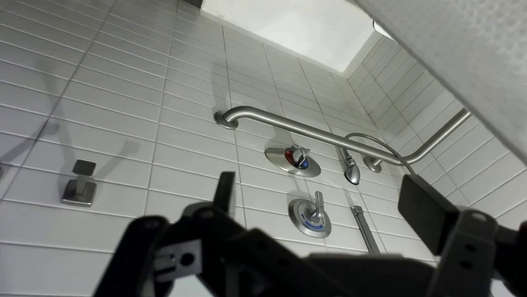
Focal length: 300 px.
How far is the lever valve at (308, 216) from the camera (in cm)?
82.7
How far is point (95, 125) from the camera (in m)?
0.71
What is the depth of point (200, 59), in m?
1.16
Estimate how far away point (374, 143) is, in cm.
133.3
